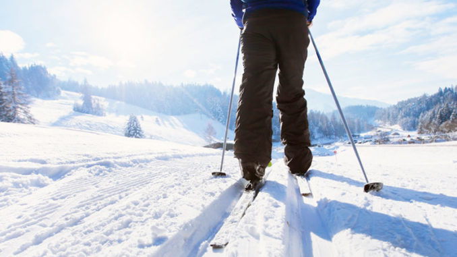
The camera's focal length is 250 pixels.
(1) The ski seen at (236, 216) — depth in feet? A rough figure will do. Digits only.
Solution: 4
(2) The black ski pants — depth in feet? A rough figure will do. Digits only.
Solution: 5
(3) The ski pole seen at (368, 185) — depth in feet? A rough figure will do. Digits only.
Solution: 5
